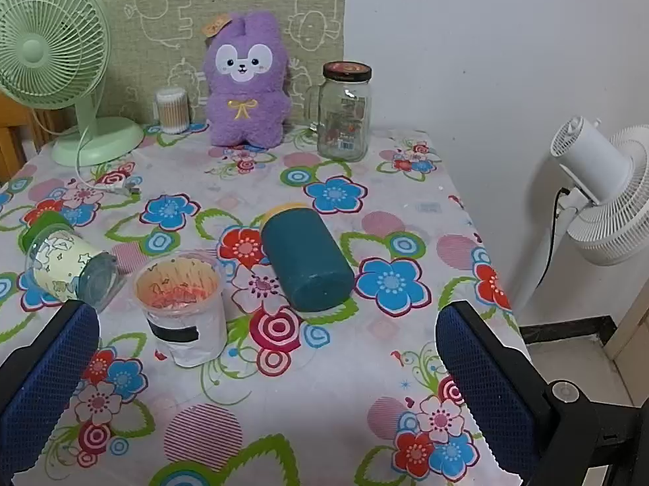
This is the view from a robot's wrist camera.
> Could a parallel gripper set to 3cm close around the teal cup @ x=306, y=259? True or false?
False
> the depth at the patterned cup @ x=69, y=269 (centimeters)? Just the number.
33.4
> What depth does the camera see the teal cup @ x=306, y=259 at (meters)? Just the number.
0.358
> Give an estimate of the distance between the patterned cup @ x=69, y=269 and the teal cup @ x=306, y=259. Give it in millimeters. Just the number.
217
